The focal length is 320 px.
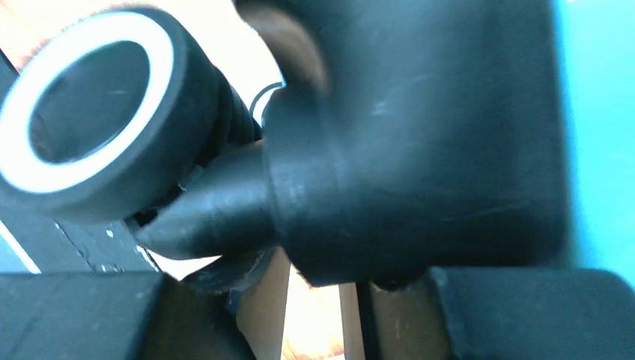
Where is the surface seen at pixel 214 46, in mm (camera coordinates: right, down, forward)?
(-85, -111, 272)

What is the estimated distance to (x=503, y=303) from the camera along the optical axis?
3.2 centimetres

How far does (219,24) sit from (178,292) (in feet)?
0.91

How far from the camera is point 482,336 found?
0.03m

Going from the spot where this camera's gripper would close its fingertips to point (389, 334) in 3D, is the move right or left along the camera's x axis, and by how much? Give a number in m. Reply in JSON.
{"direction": "right", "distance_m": 0.019}

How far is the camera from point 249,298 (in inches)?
2.56

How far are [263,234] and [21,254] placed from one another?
409 millimetres

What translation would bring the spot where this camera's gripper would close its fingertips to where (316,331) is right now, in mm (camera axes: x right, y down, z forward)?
(8, 132, 164)

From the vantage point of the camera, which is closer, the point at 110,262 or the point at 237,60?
the point at 237,60

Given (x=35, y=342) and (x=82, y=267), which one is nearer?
(x=35, y=342)

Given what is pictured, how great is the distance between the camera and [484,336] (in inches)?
1.20

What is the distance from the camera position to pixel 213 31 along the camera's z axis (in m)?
0.27

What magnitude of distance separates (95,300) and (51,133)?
0.188ft

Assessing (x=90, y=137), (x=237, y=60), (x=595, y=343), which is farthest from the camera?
(x=237, y=60)

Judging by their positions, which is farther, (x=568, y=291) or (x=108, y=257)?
(x=108, y=257)

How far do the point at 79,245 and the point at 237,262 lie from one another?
0.33 meters

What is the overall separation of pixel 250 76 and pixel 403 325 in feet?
0.84

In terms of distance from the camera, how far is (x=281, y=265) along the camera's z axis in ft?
0.40

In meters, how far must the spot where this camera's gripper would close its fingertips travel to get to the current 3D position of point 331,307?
0.19

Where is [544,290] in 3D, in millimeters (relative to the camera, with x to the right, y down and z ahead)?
(24, 12, 33)

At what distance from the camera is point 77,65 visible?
74 millimetres

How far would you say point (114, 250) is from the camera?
32.4 centimetres

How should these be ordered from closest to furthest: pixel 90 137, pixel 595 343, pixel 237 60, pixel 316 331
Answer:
pixel 595 343 < pixel 90 137 < pixel 237 60 < pixel 316 331

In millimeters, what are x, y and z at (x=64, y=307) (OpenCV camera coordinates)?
(-25, 13, 32)

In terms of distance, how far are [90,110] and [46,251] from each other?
361 millimetres

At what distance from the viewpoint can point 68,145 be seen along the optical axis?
6.9cm

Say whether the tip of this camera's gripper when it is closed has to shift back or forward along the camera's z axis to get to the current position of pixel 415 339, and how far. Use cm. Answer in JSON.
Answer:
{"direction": "back", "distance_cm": 10.2}
